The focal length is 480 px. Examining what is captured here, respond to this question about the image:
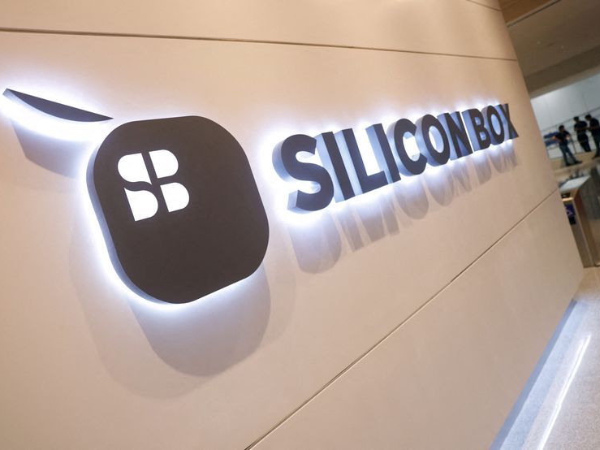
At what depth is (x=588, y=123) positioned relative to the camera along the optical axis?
16.5m

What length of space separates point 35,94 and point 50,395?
774 millimetres

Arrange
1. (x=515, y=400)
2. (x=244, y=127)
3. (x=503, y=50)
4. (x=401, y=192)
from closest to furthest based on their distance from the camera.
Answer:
(x=244, y=127) → (x=401, y=192) → (x=515, y=400) → (x=503, y=50)

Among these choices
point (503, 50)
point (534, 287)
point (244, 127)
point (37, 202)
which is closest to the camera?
point (37, 202)

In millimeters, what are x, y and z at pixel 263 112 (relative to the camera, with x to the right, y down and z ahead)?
(-143, -439, 1888)

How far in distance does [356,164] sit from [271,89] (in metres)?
0.52

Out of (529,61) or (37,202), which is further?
(529,61)

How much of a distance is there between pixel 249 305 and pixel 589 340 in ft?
11.1

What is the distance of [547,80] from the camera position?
14816 millimetres

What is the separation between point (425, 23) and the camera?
3.29m

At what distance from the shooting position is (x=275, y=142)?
1.91m

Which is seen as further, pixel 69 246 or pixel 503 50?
pixel 503 50

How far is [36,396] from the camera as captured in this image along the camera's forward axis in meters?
1.13

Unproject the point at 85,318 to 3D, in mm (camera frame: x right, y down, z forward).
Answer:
(-553, 240, 1244)

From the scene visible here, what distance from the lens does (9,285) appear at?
1139mm

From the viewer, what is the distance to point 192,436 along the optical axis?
137 cm

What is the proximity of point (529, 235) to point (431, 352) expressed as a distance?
2014 millimetres

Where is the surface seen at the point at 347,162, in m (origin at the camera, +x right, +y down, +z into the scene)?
(0.22, -0.29, 2.20)

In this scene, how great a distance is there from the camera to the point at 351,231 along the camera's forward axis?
2101 mm

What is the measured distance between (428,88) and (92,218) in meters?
2.39

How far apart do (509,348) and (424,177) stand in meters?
1.30

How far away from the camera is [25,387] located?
1115 millimetres

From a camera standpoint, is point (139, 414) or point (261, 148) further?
point (261, 148)
